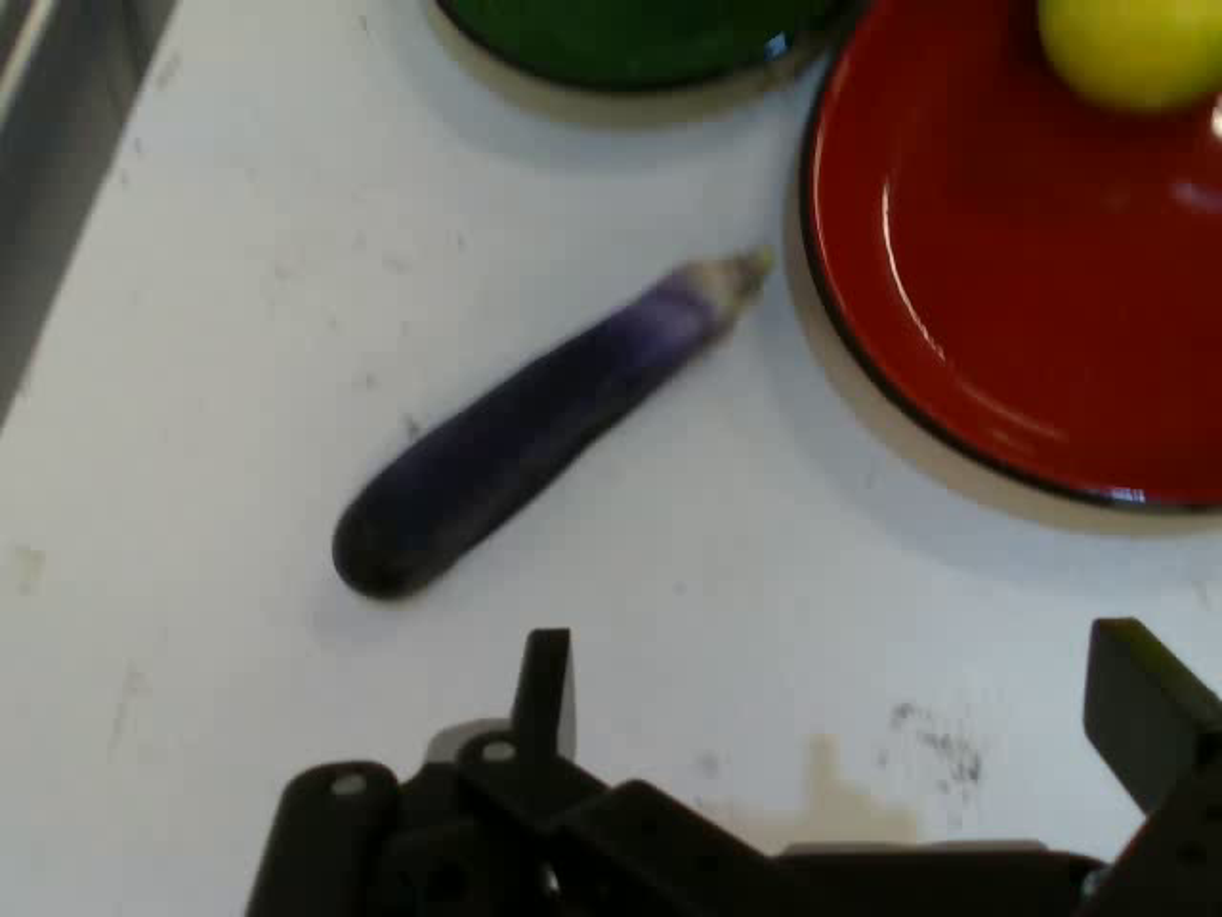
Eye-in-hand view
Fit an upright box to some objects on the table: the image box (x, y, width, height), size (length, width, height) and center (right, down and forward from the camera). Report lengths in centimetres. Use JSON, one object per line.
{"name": "purple eggplant", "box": [332, 248, 439, 350], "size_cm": [19.8, 3.8, 3.9], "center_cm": [-2.1, -1.5, 44.6]}

